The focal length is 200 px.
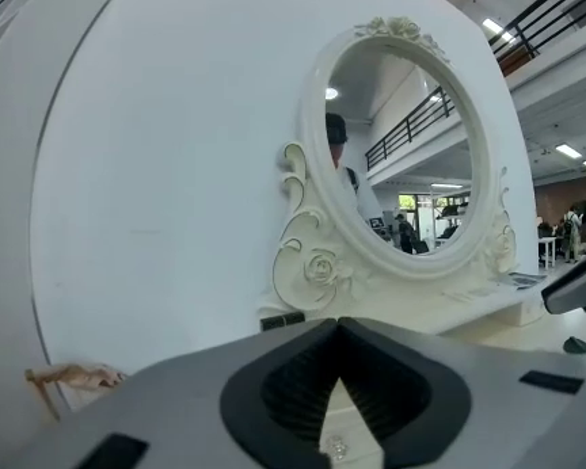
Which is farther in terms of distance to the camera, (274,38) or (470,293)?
(274,38)

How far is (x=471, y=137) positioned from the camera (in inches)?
15.75

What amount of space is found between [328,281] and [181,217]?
12.13 inches

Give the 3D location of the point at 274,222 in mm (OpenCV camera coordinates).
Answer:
(-36, -22, 403)

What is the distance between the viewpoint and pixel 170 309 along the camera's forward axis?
1.297 feet

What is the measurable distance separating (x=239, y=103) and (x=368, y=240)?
1.285ft

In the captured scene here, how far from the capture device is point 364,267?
1.208ft

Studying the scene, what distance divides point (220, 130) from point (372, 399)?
1.537 ft

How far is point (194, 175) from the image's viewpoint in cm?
39.5

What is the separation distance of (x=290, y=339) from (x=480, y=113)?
27.37 inches

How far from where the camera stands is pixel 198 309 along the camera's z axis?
398mm

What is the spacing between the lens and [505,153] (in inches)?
16.97

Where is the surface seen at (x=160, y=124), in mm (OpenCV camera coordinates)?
(-300, -230, 388)

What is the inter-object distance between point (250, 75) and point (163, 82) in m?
0.213

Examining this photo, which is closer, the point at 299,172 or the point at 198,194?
the point at 299,172

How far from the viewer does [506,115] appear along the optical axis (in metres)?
0.435

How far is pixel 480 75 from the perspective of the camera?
426 mm

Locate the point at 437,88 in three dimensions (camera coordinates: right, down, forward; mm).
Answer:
(406, -426, 410)

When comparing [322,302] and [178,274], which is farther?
[178,274]

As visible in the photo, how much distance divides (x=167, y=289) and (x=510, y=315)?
75.6 centimetres

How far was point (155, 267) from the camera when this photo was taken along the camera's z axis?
1.291 feet
